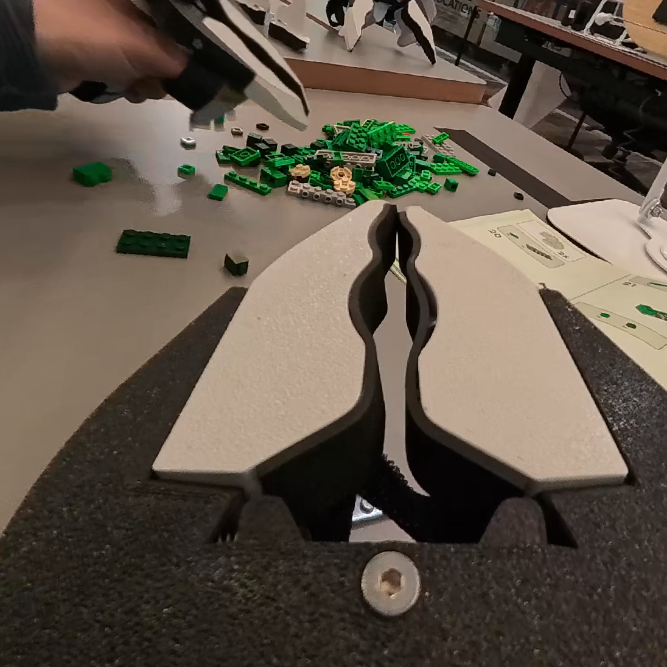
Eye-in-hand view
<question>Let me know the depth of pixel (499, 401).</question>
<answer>Seen from the camera, pixel (499, 401) lies at a depth of 2.9 inches.</answer>
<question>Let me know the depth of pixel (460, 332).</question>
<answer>Seen from the camera, pixel (460, 332) lies at a depth of 3.3 inches.</answer>
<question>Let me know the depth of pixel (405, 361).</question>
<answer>Seen from the camera, pixel (405, 361) lies at a depth of 9.3 inches.</answer>
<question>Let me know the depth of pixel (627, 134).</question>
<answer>Seen from the camera, pixel (627, 134) lies at a depth of 78.3 inches.</answer>
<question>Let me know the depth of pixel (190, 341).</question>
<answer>Seen from the camera, pixel (190, 341) lies at a depth of 3.5 inches.</answer>
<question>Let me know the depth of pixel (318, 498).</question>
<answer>Seen from the camera, pixel (318, 498) lies at a depth of 3.0 inches.</answer>
